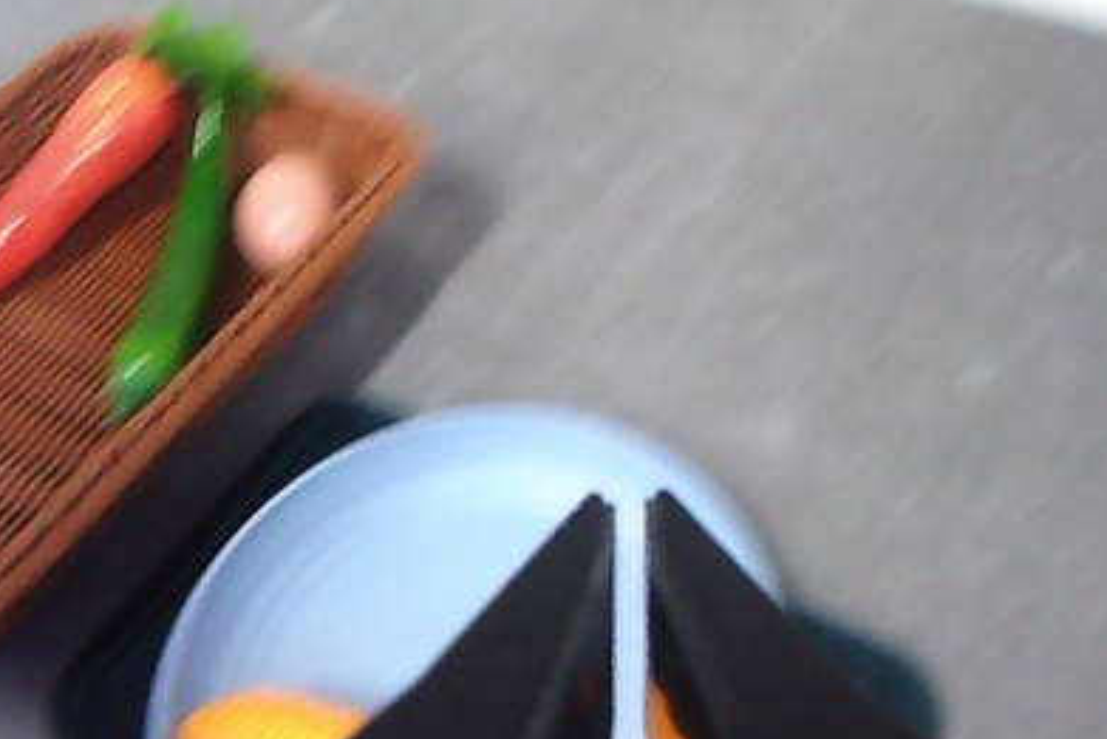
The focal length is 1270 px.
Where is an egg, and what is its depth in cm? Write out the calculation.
Location: (281, 205)
Opposite edges: (240, 250), (326, 164)
Size in the image = sqrt((326 - 240)**2 + (250 - 164)**2) = 122 px
True size ~ 5.3 cm
Distance = focal length * true size / size in the image = 1270 * 5.3 / 122 = 55.2 cm
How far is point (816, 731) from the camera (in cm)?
7.8
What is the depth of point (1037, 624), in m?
0.456
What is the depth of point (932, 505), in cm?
49.3
